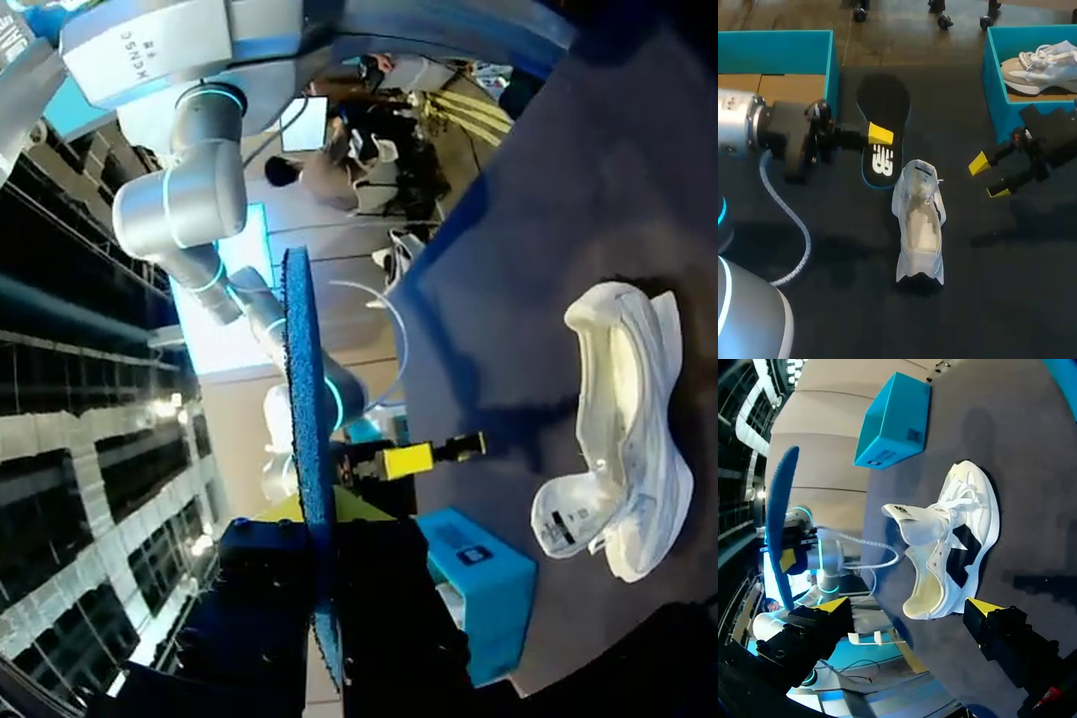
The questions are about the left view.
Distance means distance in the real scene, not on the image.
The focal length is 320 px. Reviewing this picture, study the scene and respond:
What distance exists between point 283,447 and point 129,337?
6168 mm

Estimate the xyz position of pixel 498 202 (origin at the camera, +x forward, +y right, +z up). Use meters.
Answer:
(0.416, 0.223, 0.242)

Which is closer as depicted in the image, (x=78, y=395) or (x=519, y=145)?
(x=519, y=145)

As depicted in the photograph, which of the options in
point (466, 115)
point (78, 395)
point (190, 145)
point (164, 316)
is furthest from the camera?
point (164, 316)

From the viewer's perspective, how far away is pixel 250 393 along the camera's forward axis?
7.493ft

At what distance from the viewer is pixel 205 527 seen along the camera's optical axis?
618.2cm

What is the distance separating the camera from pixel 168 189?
0.297 m

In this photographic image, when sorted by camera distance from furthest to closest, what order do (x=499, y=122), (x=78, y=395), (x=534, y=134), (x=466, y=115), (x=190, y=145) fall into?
(x=78, y=395) → (x=466, y=115) → (x=499, y=122) → (x=190, y=145) → (x=534, y=134)

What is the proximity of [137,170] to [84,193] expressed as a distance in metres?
1.394

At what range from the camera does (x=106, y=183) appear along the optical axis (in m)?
3.807

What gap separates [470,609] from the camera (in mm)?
348

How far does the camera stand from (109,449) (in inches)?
148.35

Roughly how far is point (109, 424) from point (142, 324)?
2337 mm

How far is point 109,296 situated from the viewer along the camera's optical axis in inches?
171.68

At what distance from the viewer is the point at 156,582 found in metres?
3.702

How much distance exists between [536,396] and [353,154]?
79.73 inches

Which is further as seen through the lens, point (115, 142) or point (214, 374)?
point (115, 142)

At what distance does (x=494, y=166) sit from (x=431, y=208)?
6.268ft

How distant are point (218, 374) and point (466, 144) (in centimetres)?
233.0

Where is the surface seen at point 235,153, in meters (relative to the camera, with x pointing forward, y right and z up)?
(0.340, -0.159, 0.283)

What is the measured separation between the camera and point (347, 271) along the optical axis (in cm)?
222.0

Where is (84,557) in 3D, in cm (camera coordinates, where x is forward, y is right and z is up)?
(238.4, -362.4, -271.6)

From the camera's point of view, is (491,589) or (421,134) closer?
(491,589)
